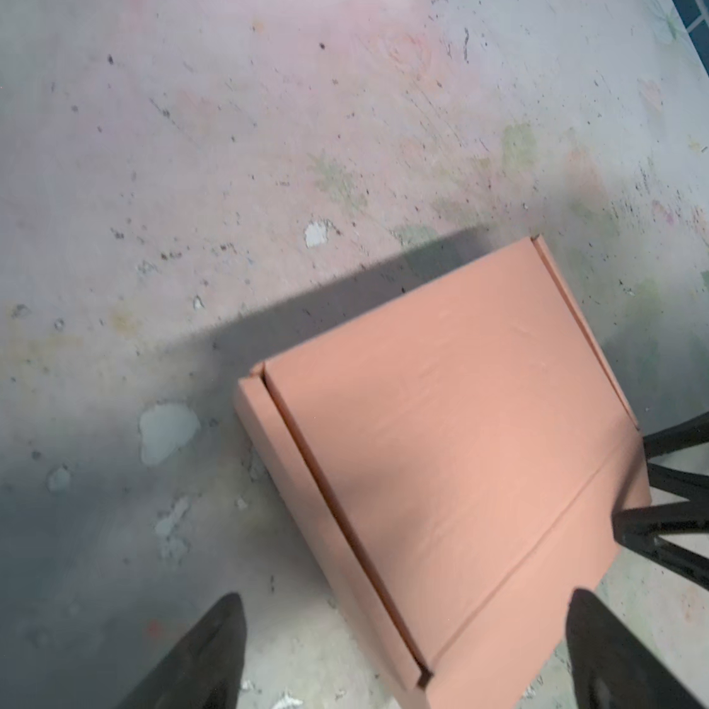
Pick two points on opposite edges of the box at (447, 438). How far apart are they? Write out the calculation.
Actual size ≈ 13.8 cm
Edges: (379, 307), (556, 644)
Size in the image = √((556 - 379)² + (644 - 307)²) = 381 px
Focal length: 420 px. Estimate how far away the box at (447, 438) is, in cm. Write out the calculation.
Depth = focal length · actual size / size in the image = 420 · 13.8 / 381 = 15.2 cm
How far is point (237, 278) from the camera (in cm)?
17.6
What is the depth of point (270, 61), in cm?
21.0
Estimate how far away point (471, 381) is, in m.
0.17
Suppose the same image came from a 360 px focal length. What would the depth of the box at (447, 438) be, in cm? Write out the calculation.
Depth = focal length · actual size / size in the image = 360 · 13.8 / 381 = 13.0 cm
